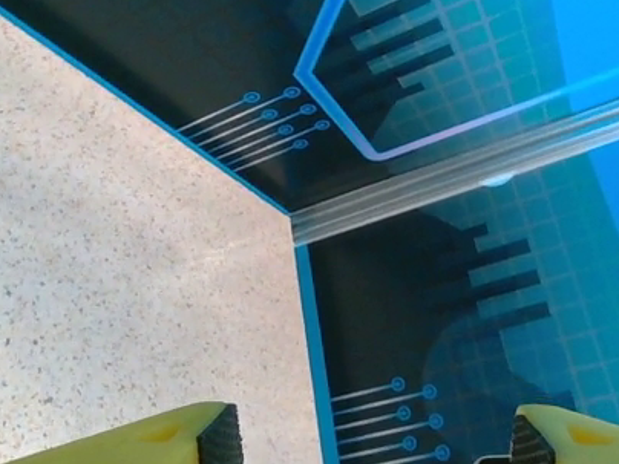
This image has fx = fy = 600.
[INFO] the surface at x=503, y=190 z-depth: 30.9 inches.
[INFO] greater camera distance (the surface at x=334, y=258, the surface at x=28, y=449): The surface at x=334, y=258.
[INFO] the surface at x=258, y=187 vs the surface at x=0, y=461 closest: The surface at x=0, y=461.
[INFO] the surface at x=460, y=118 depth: 28.4 inches.
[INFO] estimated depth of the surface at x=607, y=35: 24.1 inches.
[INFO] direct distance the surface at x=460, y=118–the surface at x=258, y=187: 11.1 inches.
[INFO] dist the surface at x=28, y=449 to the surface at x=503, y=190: 24.4 inches.
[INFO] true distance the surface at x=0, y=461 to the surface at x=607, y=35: 25.8 inches.
